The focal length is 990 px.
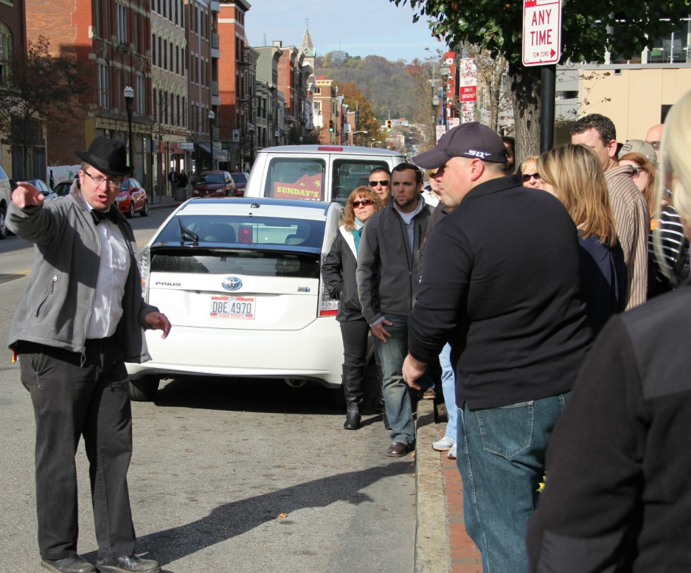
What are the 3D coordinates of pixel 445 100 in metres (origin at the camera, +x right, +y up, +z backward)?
(3.74, 6.93, -36.82)

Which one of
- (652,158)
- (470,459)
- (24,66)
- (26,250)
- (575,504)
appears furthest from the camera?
(24,66)

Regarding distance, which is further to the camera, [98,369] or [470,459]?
[98,369]

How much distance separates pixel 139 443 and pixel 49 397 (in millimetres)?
2641

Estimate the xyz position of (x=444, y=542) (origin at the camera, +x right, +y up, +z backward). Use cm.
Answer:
(49, -127, -487)

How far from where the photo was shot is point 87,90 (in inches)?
1649

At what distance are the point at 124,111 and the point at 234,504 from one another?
184 ft

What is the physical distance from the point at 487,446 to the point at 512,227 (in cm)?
74

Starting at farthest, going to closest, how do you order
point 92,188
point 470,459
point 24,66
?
point 24,66
point 92,188
point 470,459

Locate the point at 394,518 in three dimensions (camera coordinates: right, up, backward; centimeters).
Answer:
(28, -133, -565)

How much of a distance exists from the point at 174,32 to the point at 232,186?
27933 mm

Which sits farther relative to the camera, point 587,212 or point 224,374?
point 224,374

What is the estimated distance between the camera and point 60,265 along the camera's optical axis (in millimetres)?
4422

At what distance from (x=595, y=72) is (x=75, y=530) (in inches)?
954

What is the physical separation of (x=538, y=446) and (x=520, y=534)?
299 millimetres

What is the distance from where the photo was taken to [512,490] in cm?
328

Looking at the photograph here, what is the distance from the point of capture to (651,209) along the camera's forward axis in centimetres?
580

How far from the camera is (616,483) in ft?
5.56

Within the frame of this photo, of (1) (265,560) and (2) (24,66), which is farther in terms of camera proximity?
(2) (24,66)

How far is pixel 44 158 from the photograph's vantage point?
4791cm

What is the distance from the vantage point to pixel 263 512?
5.65 metres

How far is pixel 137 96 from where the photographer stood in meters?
61.8

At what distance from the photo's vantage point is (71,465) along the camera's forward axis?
4.51m
